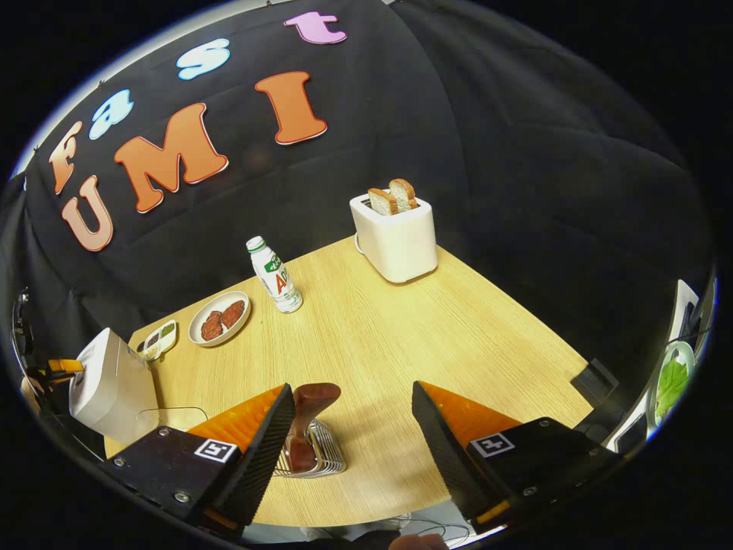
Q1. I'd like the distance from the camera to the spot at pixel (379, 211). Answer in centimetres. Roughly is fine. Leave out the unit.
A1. 47

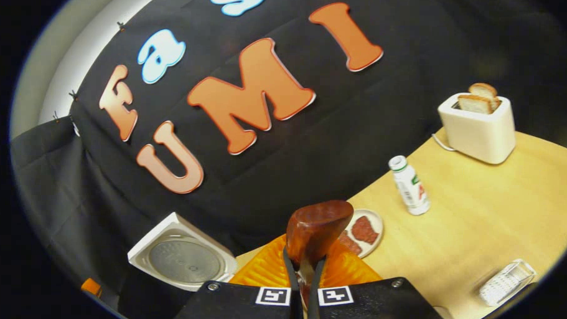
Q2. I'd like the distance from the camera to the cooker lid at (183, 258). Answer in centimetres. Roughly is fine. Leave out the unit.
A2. 36

